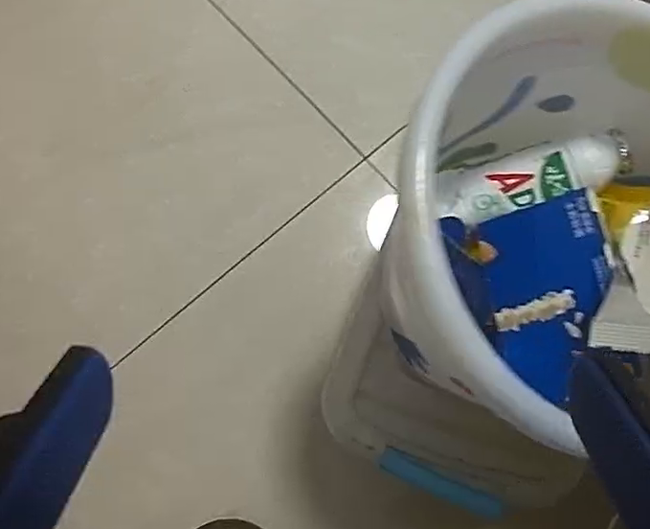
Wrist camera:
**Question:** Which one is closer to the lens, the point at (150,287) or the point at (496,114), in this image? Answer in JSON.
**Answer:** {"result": "point at (496,114)"}

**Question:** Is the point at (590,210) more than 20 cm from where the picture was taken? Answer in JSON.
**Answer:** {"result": true}

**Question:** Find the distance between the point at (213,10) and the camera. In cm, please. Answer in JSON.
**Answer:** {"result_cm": 55.8}

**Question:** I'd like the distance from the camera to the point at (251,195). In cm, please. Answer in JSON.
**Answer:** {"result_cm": 51.6}

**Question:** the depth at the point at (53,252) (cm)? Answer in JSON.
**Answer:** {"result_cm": 50.3}

